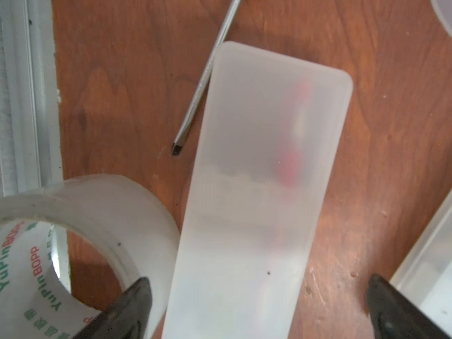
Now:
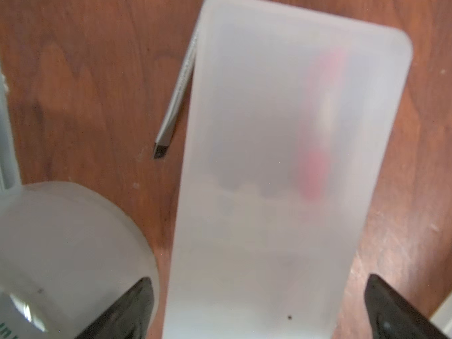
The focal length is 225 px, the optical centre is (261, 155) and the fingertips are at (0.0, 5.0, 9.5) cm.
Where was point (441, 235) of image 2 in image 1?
[390, 218]
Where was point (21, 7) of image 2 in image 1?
[78, 41]
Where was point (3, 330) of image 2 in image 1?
[51, 297]
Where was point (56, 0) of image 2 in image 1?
[105, 37]
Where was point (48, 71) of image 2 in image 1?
[94, 88]
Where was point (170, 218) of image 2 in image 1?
[181, 203]
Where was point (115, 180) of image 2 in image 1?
[139, 172]
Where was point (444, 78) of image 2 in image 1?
[386, 101]
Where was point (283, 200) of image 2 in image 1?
[267, 186]
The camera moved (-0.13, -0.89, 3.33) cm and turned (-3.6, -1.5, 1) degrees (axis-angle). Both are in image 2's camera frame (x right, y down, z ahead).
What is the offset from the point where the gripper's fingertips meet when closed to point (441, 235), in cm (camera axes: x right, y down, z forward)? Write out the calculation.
In image 1: (390, 218)
Lens distortion: small
With the camera's turn undone = (390, 218) rotated by (3.6, 1.5, -1) degrees = (397, 202)
Shift in x = 397 - 441 = -44 px
Pixels from centre = 397 - 261 = 136 px
Depth = (focal length · move right - pixels from centre · move ahead) / shift = (225 · (-0.13) - 136 · 3.33) / (-44) = (-29.25 - 452.88) / (-44) = -482.13 / (-44) = 11.0 cm
Right of the camera ≈ 8.8 cm
Down from the camera ≈ 3.6 cm
Offset = (right, down, depth) - fingertips = (8.8, 3.6, 11.0) - (0.0, 5.0, 9.5) = (8.8, -1.4, 1.5) cm
Between the fingers? no
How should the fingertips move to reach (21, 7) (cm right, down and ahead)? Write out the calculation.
In image 1: (78, 41)
Lens distortion: small
With the camera's turn undone = (78, 41) rotated by (3.6, 1.5, -1) degrees = (80, 29)
Shift in x = 80 - 21 = 59 px
Pixels from centre = 80 - 261 = -181 px
Depth = (focal length · move right - pixels from centre · move ahead) / shift = (225 · (-0.13) - (-181) · 3.33) / 59 = (-29.25 - (-602.73)) / 59 = 573.48 / 59 = 9.7 cm
Right of the camera ≈ -10.4 cm
Down from the camera ≈ -6.0 cm
Offset = (right, down, depth) - fingertips = (-10.4, -6.0, 9.7) - (0.0, 5.0, 9.5) = (-10.4, -11.0, 0.2) cm
Between the fingers? no
